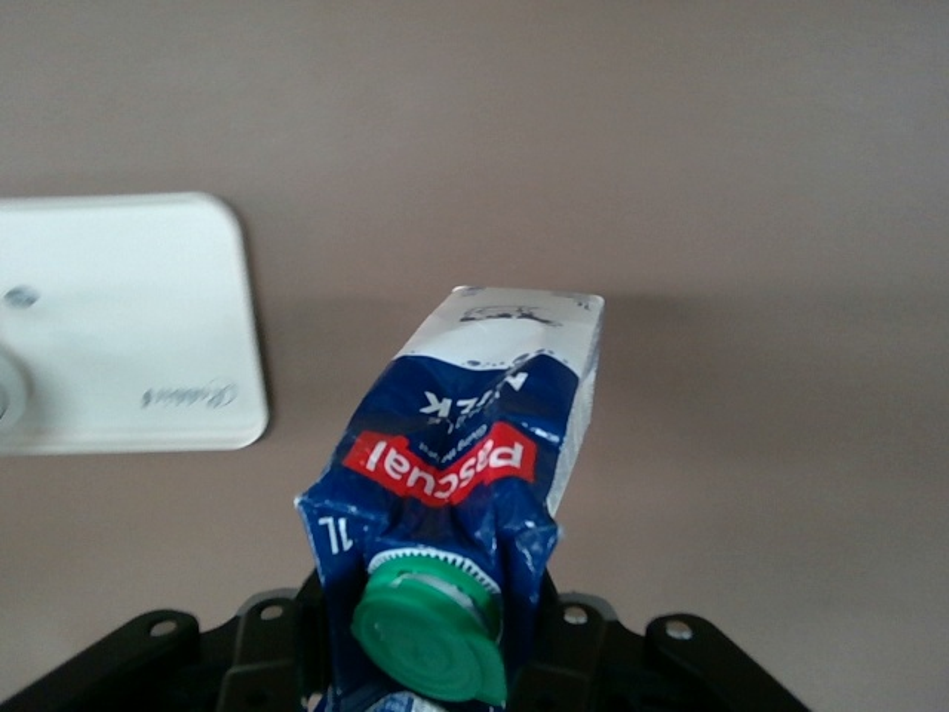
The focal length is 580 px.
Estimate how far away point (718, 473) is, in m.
0.512
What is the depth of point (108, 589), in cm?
57.7
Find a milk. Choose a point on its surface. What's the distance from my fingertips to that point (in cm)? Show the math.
Where the fingertips would meet: at (440, 567), depth ≈ 16.4 cm
Milk: at (461, 430), depth ≈ 15.2 cm
Forward = object depth - fingertip depth = 15.2 - 16.4 = -1.2 cm
Right of the fingertips ≈ 0.6 cm
Down from the fingertips ≈ -4.1 cm
Total distance = √(forward² + right² + down²) = √((-1.2)² + 0.6² + (-4.1)²) = 4.3 cm
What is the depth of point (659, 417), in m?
0.498
